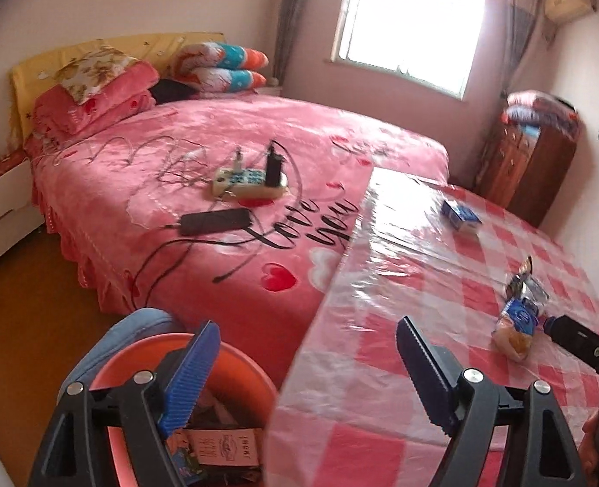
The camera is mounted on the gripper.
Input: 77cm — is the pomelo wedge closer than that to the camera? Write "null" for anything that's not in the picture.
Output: null
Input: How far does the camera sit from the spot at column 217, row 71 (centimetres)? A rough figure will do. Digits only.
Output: 157
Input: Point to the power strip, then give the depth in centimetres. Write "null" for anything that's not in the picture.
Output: column 246, row 183, 59cm
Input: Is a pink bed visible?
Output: Yes.
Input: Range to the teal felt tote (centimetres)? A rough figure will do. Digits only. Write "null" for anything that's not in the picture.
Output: null
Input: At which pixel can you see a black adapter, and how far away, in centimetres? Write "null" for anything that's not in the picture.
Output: column 214, row 221, 49cm
